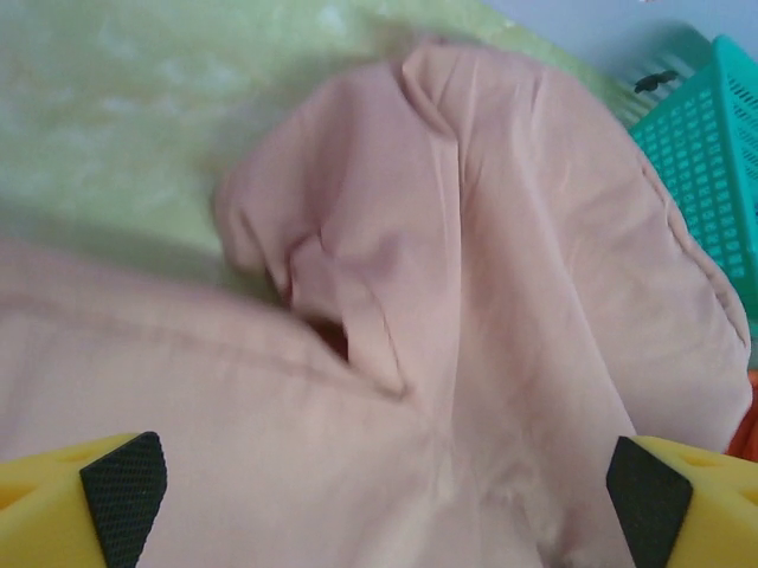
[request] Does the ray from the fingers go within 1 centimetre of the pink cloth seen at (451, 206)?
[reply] No
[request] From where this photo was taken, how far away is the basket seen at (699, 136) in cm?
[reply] Approximately 39.0 centimetres
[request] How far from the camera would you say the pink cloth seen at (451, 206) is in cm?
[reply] Approximately 24.0 centimetres
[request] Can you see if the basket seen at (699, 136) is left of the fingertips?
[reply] No
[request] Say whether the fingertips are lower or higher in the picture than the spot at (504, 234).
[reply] Lower
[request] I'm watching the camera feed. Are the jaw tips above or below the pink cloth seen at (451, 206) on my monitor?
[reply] Below
